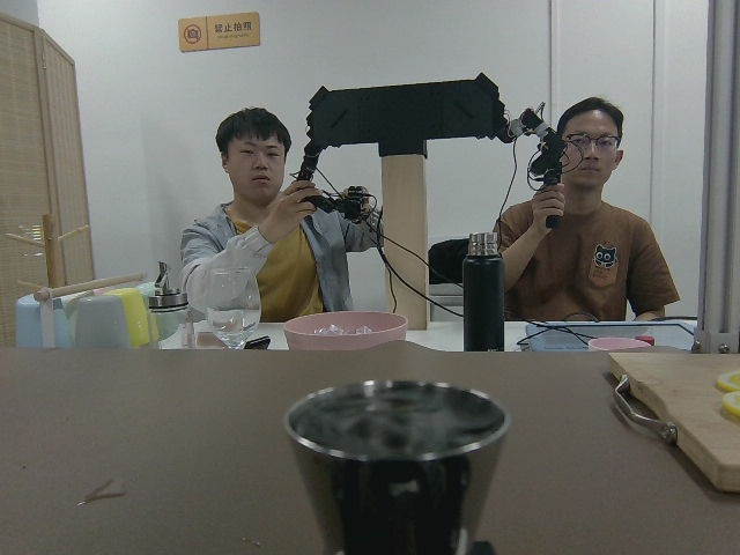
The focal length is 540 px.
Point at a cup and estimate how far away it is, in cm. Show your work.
Location: (397, 457)
Opposite edges: (300, 468), (494, 468)
Apparent span = 494 - 300 = 194 px
Actual span ≈ 5.2 cm
Distance from the camera = focal length * actual span / apparent span = 540 * 5.2 / 194 = 14.5 cm
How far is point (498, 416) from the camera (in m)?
0.16
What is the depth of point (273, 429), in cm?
40.6
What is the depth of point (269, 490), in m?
0.32
